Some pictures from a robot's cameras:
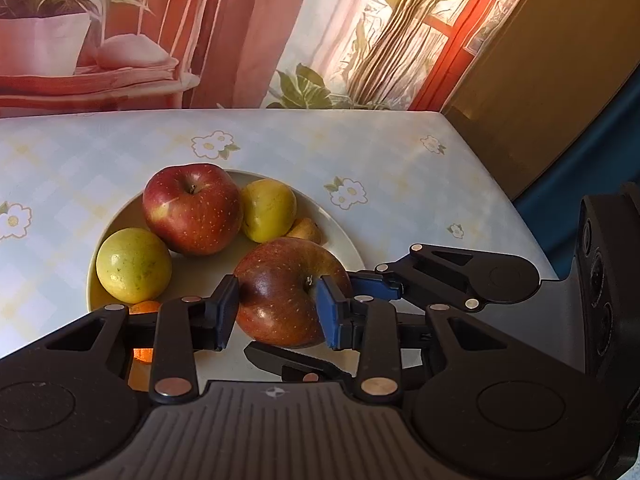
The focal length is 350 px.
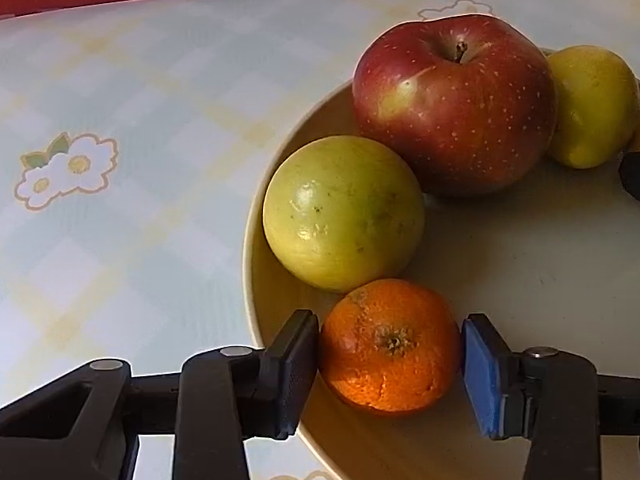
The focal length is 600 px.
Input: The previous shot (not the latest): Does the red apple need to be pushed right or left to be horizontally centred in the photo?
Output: right
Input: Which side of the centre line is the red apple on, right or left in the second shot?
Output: right
